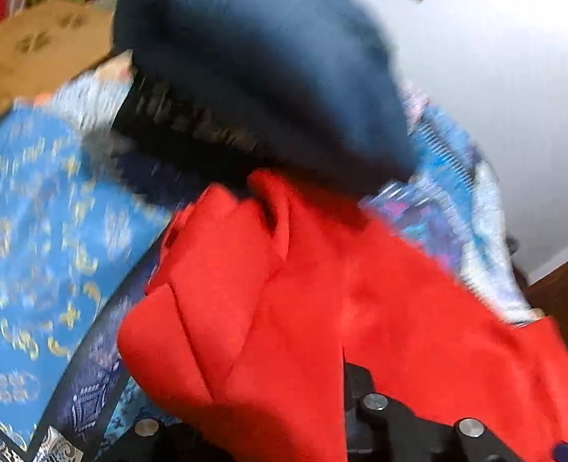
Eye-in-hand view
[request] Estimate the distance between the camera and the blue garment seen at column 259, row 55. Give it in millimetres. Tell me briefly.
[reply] About 151 millimeters.
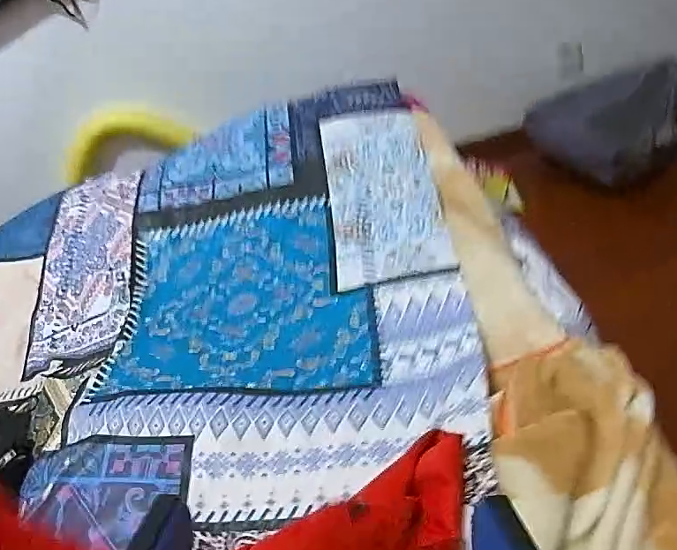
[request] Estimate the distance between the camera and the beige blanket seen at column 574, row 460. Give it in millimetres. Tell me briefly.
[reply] About 285 millimeters.
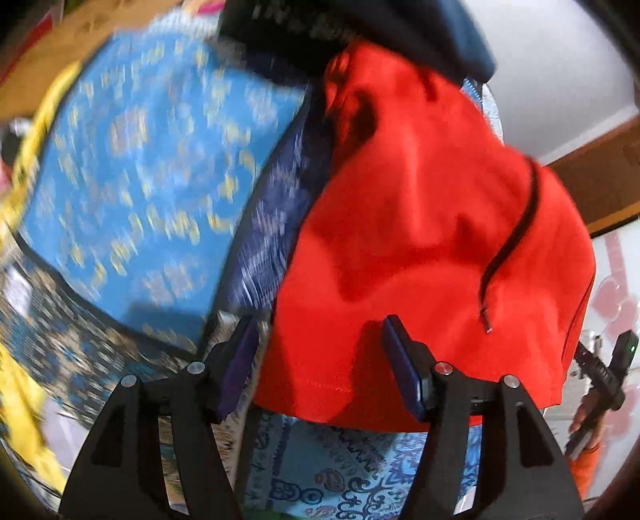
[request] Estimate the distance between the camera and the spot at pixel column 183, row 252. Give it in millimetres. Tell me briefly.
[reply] About 114 millimeters.
